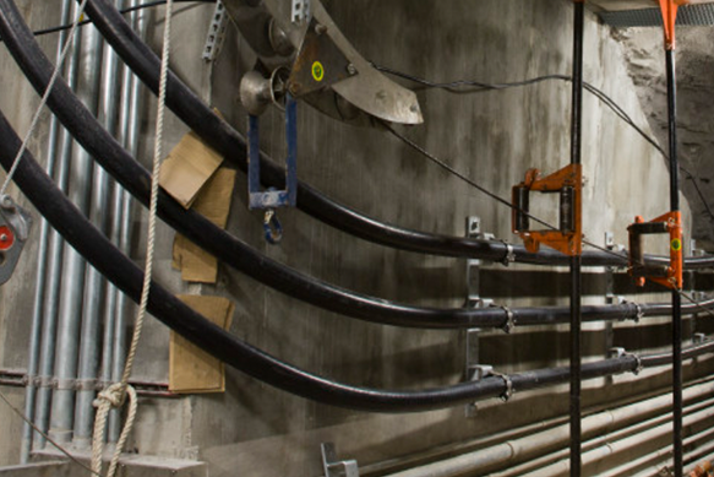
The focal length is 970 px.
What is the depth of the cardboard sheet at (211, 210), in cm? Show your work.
Edge pixels: (221, 167), (200, 284)
Physical size ~ 33.3 cm
Apparent size = sqrt((221 - 200)**2 + (284 - 167)**2) = 119 px
Depth = focal length * physical size / apparent size = 970 * 33.3 / 119 = 271.4 cm
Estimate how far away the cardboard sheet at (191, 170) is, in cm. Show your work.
Edge pixels: (207, 144), (167, 194)
Physical size ~ 17.5 cm
Apparent size = sqrt((207 - 167)**2 + (194 - 144)**2) = 64 px
Depth = focal length * physical size / apparent size = 970 * 17.5 / 64 = 265.2 cm
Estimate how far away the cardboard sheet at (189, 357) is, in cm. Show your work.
Edge pixels: (204, 294), (193, 394)
Physical size ~ 27.5 cm
Apparent size = sqrt((204 - 193)**2 + (394 - 294)**2) = 101 px
Depth = focal length * physical size / apparent size = 970 * 27.5 / 101 = 264.1 cm
